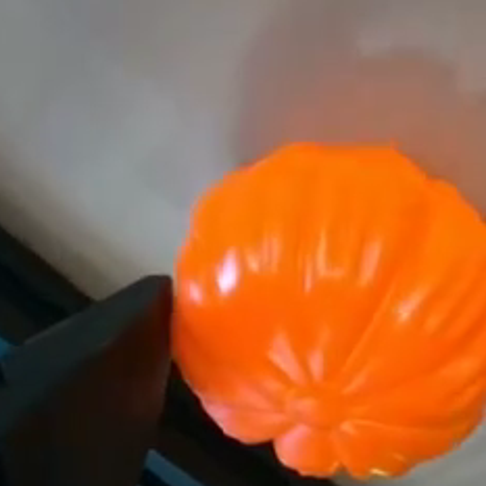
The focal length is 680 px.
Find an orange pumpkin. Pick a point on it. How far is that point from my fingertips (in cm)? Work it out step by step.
Where the fingertips would meet: at (391, 312), depth ≈ 11.0 cm
Orange pumpkin: at (345, 334), depth ≈ 7.9 cm
Forward = object depth - fingertip depth = 7.9 - 11.0 = -3.1 cm
Right of the fingertips ≈ -0.8 cm
Down from the fingertips ≈ -0.3 cm
Straight-line distance = √(forward² + right² + down²) = √((-3.1)² + (-0.8)² + (-0.3)²) = 3.2 cm
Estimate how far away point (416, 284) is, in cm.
7.9
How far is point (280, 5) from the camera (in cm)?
9.7
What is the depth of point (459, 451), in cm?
13.3
